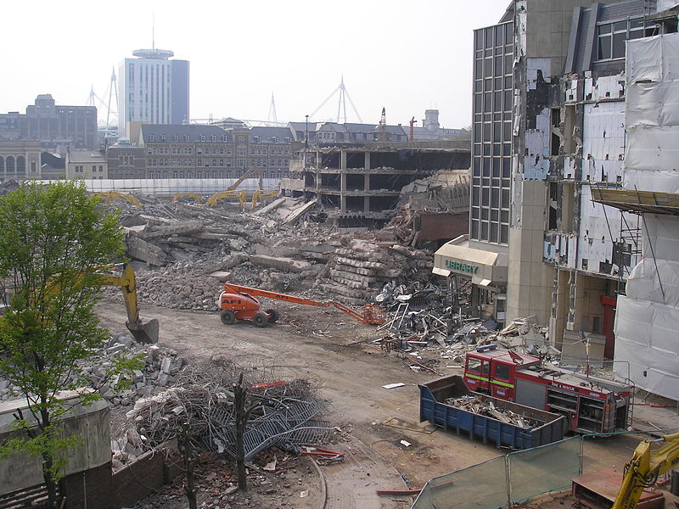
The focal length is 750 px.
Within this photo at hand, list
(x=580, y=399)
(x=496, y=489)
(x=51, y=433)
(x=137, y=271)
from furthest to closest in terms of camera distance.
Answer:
1. (x=137, y=271)
2. (x=580, y=399)
3. (x=496, y=489)
4. (x=51, y=433)

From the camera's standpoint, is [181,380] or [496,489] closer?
[496,489]

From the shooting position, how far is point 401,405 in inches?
863

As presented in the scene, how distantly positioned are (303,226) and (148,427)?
4305 centimetres

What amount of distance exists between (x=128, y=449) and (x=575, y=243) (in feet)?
54.1

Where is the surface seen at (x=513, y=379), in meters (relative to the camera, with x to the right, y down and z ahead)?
(4.63, 3.32, 19.84)

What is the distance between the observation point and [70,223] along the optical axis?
13078 mm

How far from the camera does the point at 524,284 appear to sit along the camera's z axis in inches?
1109

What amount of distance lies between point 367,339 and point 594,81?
41.6 feet

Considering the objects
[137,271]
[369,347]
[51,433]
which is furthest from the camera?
[137,271]

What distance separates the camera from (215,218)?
56.0m

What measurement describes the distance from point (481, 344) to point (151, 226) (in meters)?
23.0

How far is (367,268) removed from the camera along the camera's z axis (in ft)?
119

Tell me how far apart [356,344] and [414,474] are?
1193 cm

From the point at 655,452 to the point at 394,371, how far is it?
12329 mm

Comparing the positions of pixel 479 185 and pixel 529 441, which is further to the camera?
pixel 479 185

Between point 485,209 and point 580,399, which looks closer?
point 580,399

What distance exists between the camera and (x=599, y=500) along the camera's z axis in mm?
15023

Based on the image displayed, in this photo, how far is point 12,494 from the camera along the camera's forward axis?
1391 centimetres

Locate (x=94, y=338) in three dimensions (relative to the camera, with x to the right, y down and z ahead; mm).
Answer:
(-4406, 1504, 13453)

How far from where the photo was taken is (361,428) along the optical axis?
2000 cm

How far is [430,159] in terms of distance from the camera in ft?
201

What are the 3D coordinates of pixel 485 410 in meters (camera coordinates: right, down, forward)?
(3.82, 4.06, 19.52)
